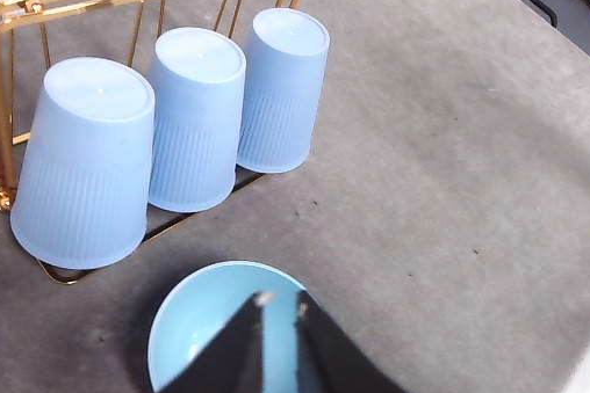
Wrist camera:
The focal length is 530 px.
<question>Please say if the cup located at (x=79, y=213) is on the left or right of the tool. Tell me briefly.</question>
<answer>Left for the cup located at (x=79, y=213).</answer>
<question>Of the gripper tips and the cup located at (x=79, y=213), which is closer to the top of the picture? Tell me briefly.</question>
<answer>The cup located at (x=79, y=213) is nearer the top of the picture than the gripper tips.</answer>
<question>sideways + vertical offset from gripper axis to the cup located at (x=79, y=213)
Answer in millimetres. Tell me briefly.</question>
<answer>You'd move 115 mm to the left and 51 mm down.</answer>
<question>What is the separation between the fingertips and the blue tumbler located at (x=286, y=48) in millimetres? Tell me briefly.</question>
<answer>About 268 mm straight-line.</answer>
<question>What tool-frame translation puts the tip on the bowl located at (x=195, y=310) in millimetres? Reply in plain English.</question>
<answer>To get to the bowl: 58 mm to the left, 132 mm down and 195 mm forward.</answer>
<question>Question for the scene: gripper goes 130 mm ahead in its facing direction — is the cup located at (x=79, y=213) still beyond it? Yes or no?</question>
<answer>Yes.</answer>
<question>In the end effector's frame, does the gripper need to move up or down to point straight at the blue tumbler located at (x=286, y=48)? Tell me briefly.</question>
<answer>Move the gripper up.</answer>
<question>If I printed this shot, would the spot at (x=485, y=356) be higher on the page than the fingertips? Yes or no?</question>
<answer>No.</answer>
